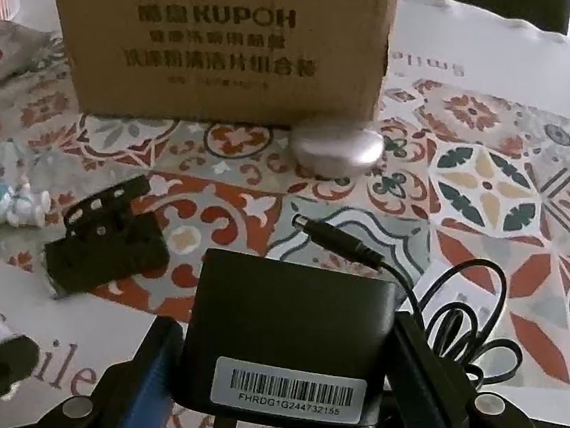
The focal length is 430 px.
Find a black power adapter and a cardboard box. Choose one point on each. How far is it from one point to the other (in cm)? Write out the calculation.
Black power adapter: pixel (283, 343), depth ≈ 9.8 cm
Cardboard box: pixel (241, 12), depth ≈ 24.5 cm
Gap across the image ≈ 15.8 cm
Depth gap = 24.5 - 9.8 = 14.7 cm
Total distance = √(gap across the image² + depth gap²) = √(15.8² + 14.7²) = 21.6 cm
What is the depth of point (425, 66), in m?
0.399
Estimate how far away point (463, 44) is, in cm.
45.0
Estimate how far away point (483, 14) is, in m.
0.543
